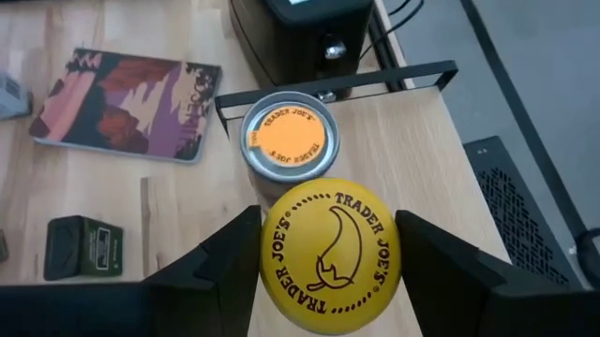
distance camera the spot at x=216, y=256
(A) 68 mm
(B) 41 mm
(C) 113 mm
A

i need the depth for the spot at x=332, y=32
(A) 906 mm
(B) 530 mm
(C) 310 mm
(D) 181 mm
C

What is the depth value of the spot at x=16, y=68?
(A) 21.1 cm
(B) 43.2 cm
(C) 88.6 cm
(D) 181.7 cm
B

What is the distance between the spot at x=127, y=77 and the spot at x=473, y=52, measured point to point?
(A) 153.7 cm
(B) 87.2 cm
A

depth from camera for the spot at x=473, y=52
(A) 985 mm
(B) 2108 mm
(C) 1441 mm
C

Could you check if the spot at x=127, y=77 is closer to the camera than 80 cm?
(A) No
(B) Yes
B

